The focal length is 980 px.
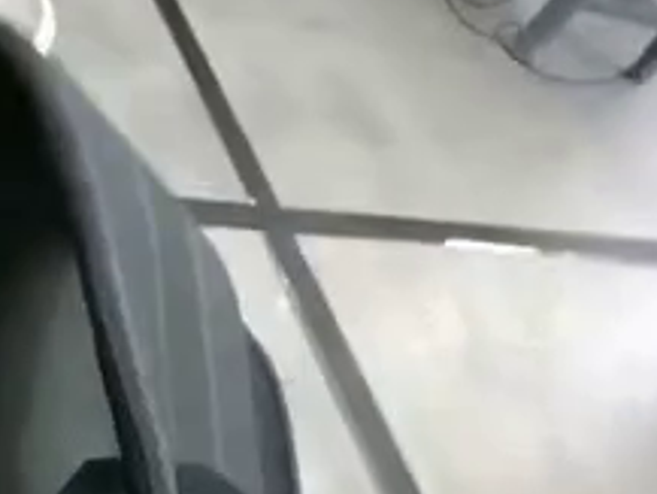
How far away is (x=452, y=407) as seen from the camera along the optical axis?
6.566 feet

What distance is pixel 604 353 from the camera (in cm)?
242.1

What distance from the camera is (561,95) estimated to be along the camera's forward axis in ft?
10.68

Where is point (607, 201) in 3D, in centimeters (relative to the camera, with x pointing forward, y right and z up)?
(294.1, 72.0, 11.3)

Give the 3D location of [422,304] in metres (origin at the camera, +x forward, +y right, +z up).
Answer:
(2.168, 0.184, -0.123)

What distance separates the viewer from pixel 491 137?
284.2 centimetres

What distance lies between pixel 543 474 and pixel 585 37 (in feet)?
6.37

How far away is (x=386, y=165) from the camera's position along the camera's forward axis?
8.089 feet

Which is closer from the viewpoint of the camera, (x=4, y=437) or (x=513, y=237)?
(x=4, y=437)

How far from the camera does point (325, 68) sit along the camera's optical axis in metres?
2.61

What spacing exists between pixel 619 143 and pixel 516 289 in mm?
1009

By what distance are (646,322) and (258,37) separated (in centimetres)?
116.3

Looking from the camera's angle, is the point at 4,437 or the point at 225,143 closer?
the point at 4,437

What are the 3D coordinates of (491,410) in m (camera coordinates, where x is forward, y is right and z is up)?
(2.061, 0.310, -0.325)

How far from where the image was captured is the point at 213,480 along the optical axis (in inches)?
3.87

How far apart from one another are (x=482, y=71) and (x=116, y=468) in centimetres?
306.5

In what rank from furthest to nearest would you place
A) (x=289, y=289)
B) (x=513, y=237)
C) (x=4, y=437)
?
(x=513, y=237), (x=289, y=289), (x=4, y=437)

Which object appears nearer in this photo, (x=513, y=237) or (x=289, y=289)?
(x=289, y=289)

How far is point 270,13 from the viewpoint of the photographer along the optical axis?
8.743 ft

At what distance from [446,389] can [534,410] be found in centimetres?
22.0

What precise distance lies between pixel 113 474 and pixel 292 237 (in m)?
1.98

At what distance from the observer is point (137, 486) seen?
0.09m

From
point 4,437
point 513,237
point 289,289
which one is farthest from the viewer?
point 513,237
